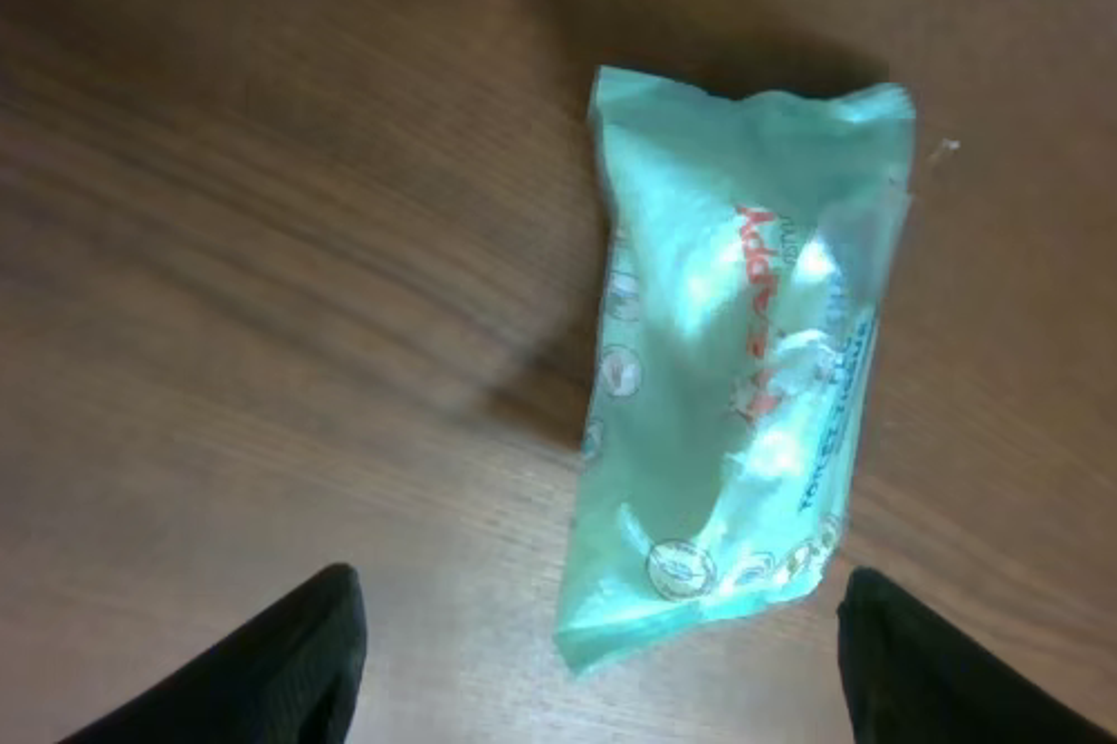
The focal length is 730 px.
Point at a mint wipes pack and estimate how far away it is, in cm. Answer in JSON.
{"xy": [753, 184], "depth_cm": 13.2}
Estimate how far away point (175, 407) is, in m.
0.143
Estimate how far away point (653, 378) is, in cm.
14.1
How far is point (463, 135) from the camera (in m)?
0.145
